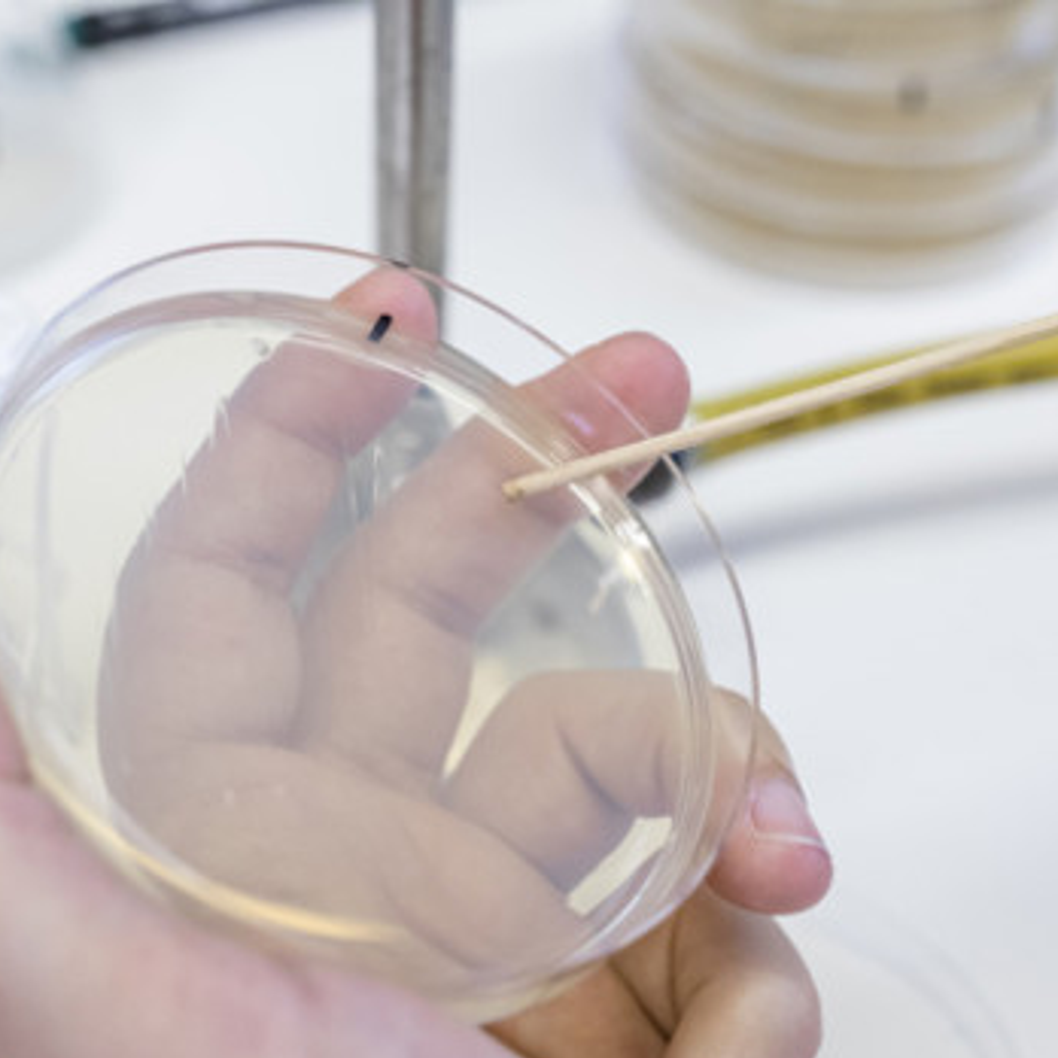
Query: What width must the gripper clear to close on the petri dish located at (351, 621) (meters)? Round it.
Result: The estimated width of the petri dish located at (351, 621) is 0.09 meters.
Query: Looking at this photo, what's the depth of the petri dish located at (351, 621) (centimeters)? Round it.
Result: From the viewpoint of this photo, the petri dish located at (351, 621) is 30 centimeters away.
